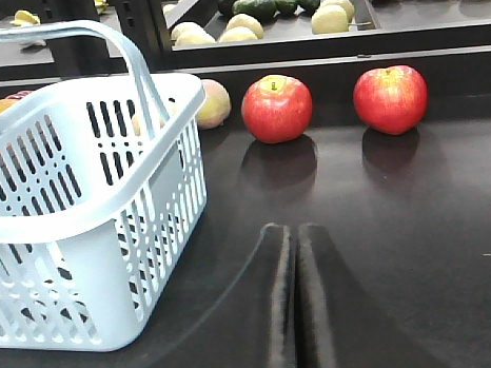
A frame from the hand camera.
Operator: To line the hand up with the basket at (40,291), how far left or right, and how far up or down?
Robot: It needs 18.5 cm left and 18.0 cm down.
